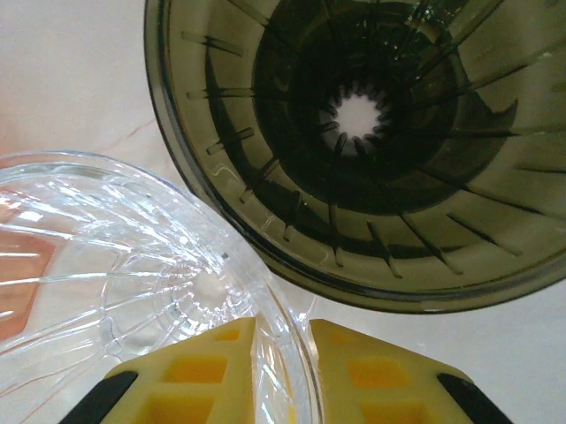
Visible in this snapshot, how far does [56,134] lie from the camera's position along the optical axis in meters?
0.15

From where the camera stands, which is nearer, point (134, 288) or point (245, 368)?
point (245, 368)

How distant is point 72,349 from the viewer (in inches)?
5.59

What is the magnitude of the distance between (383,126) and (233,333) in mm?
102

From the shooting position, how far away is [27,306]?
138mm

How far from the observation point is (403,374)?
0.214 feet

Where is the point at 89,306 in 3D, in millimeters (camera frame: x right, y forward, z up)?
(-78, 140, -39)

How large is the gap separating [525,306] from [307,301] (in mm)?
92

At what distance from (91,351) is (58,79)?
11.8 centimetres

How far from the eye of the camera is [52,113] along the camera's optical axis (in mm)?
153

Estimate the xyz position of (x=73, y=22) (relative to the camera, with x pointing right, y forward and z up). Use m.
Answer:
(-0.090, 0.149, 0.082)

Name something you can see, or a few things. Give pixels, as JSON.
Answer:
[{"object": "clear dripper", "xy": [115, 256]}]

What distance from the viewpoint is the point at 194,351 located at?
0.07 m

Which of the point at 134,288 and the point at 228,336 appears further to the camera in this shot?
the point at 134,288

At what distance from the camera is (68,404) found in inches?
5.67

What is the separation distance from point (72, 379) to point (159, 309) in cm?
4.9

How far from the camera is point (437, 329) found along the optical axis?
148 millimetres
